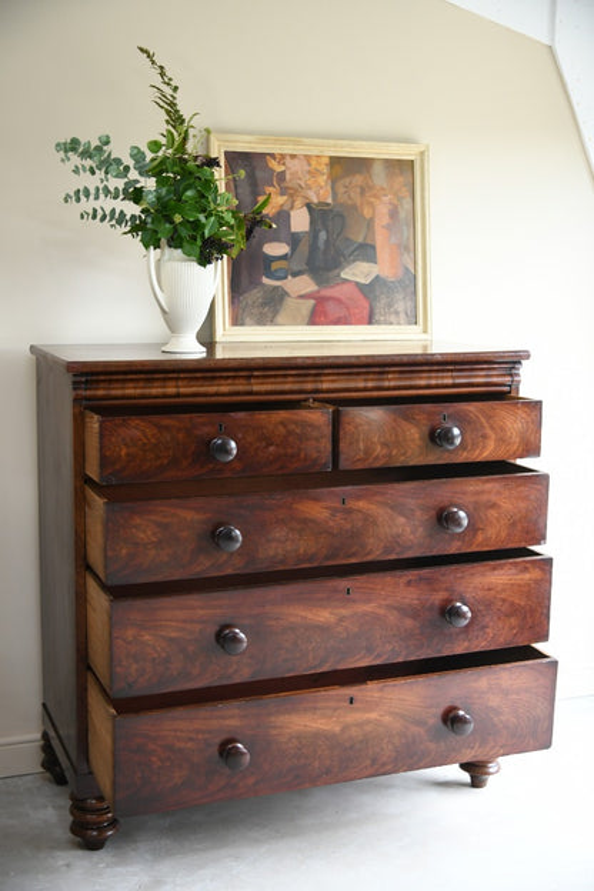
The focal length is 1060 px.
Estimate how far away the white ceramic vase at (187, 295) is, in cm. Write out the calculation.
Edges: (180, 251), (180, 357)
Physical size ≈ 22.8 cm
Apparent size = 357 - 251 = 106 px
Depth = focal length × physical size / apparent size = 1060 × 22.8 / 106 = 228.0 cm
